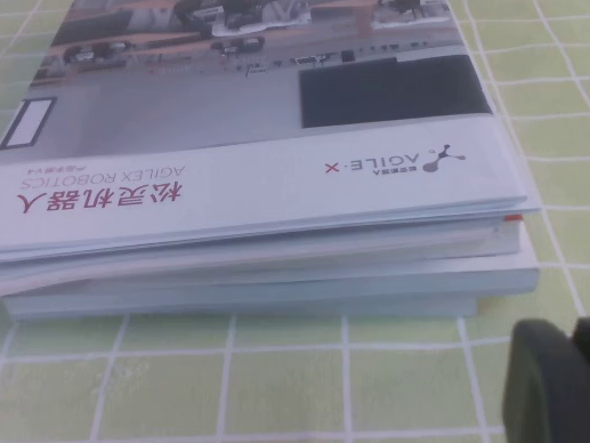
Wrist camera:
Out of point x=269, y=95 and point x=406, y=426, which one is the farther away? Tell me briefly.
Comparing point x=406, y=426 and point x=269, y=95, the more distant object is point x=269, y=95.
What depth does the camera see point x=540, y=191 at? No need to be exact. Tell me briefly.
The estimated depth of point x=540, y=191 from the camera is 34 centimetres.
Check which of point x=156, y=101 and point x=436, y=441 is farther from the camera. Tell me briefly.
Between point x=156, y=101 and point x=436, y=441, the one lying at greater depth is point x=156, y=101.
What's the range from the camera to point x=308, y=144? No need to be exact. Tell me briefly.
In camera coordinates, point x=308, y=144 has a depth of 28 centimetres.
Estimate how far from the lens point x=374, y=77 is. No need to be exact. Tell me briefly.
The depth of point x=374, y=77 is 32 centimetres.
What's the spatial distance between point x=540, y=191 and point x=156, y=101? No need to be exact. Tell me briefly.
The vector from point x=540, y=191 to point x=156, y=101 has a length of 19 centimetres.
